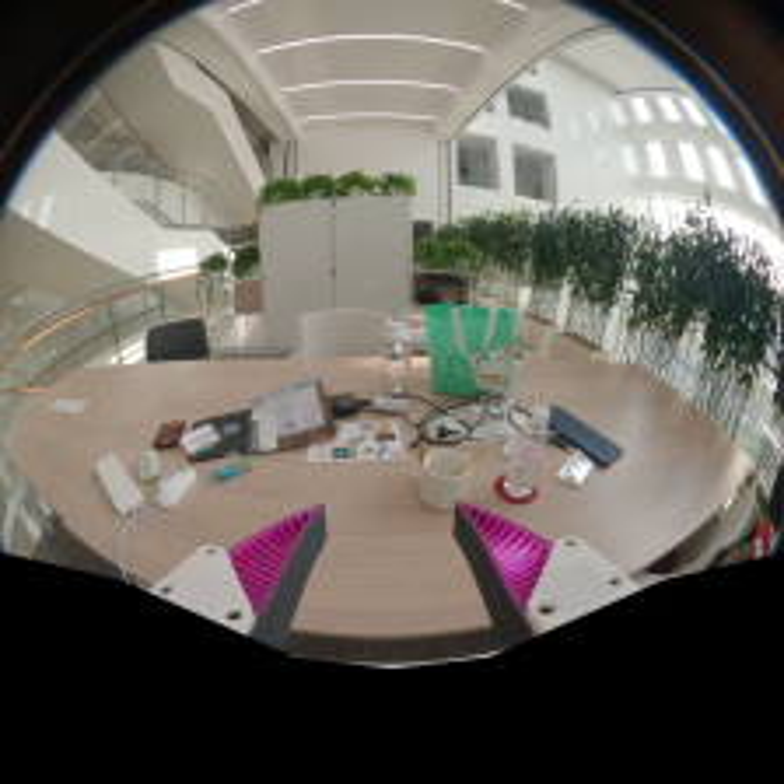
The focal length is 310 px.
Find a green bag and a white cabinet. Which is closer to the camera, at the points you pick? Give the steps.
Green bag: at (470, 344), depth ≈ 82.3 cm
White cabinet: at (334, 253), depth ≈ 277.7 cm
Compare the depths: 82.3 < 277.7
Closer to the camera: green bag
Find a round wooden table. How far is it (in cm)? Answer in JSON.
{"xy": [369, 526], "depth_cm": 46.5}
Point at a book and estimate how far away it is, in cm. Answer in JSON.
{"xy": [288, 418], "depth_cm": 71.9}
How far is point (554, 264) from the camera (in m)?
2.95
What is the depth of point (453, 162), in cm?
571.5
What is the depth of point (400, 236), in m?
2.75
